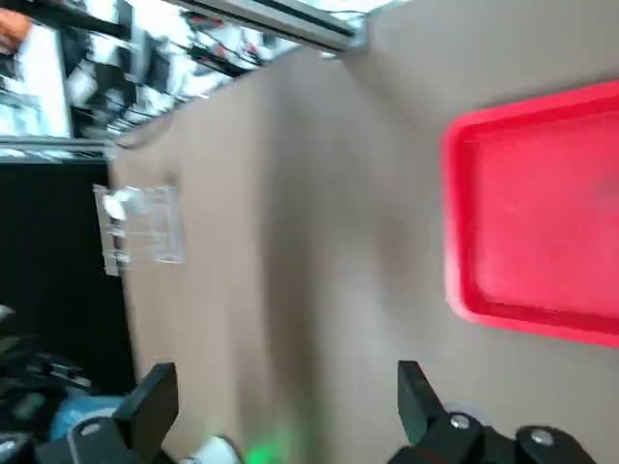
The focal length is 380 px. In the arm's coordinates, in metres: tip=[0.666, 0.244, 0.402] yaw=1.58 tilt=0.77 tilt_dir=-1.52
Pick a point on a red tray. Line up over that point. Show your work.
Red tray: pixel (532, 166)
Going straight down, the gripper lands at: (538, 242)
Offset right in the image ~ -0.012 m
Offset up in the image ~ 0.088 m
Image right, in the arm's axes = (cos(yaw), sin(yaw)) = (cos(1.58), sin(1.58)) = (-0.009, 1.000)
Image up, in the arm's axes = (-sin(yaw), cos(yaw)) = (-1.000, -0.009)
Move = offset right * image right + offset up * image up = -0.012 * (-0.009, 1.000) + 0.088 * (-1.000, -0.009) = (-0.088, -0.013) m
Target = tip + move = (0.666, 0.244) + (-0.088, -0.013) = (0.578, 0.231) m
Distance to move = sqrt((-0.088)**2 + (-0.013)**2) = 0.089 m
Lined up to begin with (within 0.02 m)? 0.089 >= 0.02, so no
